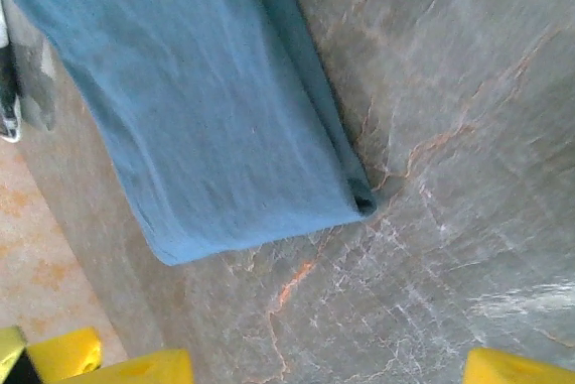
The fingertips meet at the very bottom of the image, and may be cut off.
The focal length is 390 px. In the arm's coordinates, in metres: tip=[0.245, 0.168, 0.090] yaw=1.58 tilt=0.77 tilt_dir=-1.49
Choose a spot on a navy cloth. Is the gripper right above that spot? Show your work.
Navy cloth: at (197, 75)
Where the gripper would land: (469, 247)
Error right in the image ≈ -0.146 m
Error up in the image ≈ 0.044 m
Image right, in the arm's axes = (cos(yaw), sin(yaw)) = (cos(1.58), sin(1.58)) = (-0.009, 1.000)
Image up, in the arm's axes = (-sin(yaw), cos(yaw)) = (-1.000, -0.009)
Move = error right × image right + error up × image up = -0.146 × (-0.009, 1.000) + 0.044 × (-1.000, -0.009) = (-0.043, -0.146) m
New position = tip + move = (0.245, 0.168) + (-0.043, -0.146) = (0.202, 0.022) m
Length of the move = √((-0.043)² + (-0.146)²) = 0.152 m
Lined up (within 0.02 m)? 0.152 ≥ 0.02, so no
